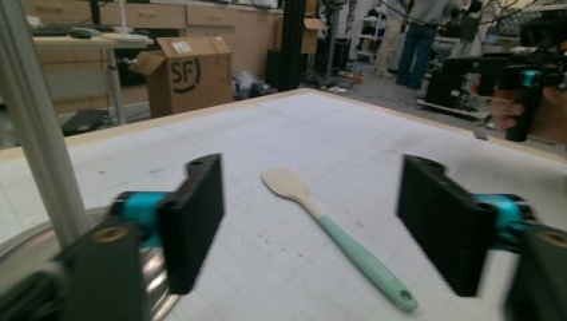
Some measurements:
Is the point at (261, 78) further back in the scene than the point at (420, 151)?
Yes.

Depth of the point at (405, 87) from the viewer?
~13 ft.

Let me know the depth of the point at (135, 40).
~5 ft.

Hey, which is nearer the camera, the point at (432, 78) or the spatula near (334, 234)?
The spatula near (334, 234).

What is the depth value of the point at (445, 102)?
~9 ft.

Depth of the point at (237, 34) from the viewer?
~10 ft.

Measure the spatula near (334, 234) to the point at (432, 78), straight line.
~10 ft.

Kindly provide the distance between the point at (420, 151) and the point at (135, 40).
~5 ft.

